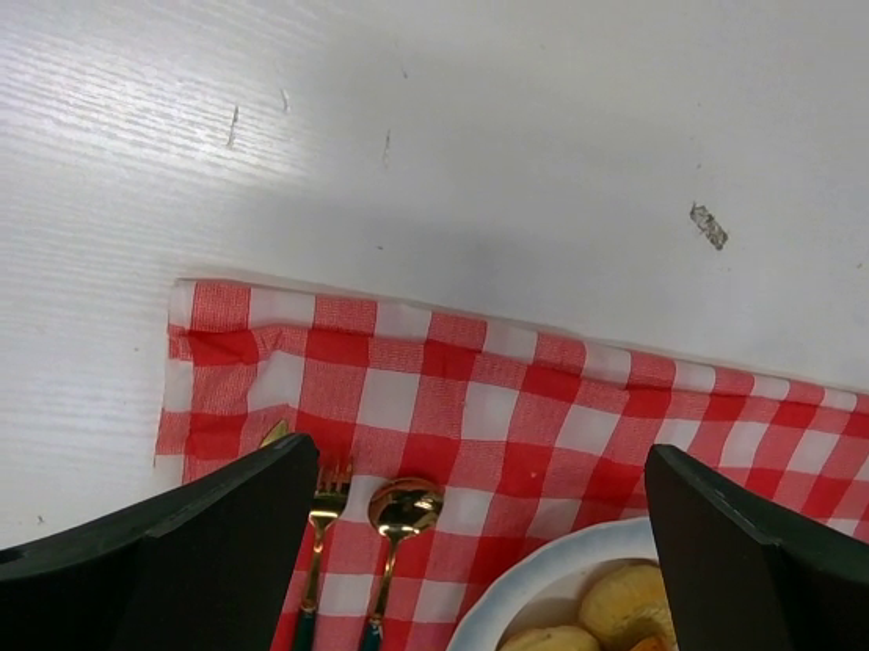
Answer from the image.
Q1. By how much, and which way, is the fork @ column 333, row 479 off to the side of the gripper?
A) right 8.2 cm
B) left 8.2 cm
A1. B

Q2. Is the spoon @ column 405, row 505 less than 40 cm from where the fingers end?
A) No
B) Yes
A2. B

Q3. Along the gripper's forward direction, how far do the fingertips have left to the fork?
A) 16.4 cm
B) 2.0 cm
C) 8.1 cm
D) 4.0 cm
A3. C

